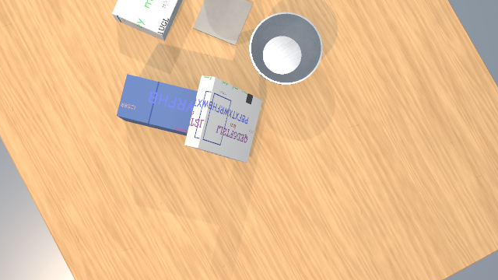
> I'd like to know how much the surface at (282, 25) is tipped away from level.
61°
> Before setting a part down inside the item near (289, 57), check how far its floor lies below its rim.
4.0 cm
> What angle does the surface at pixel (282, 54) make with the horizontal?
0°
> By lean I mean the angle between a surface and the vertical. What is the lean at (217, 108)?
36°
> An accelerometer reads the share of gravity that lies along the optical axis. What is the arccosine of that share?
5°
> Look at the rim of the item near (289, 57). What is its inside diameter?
9.0 cm
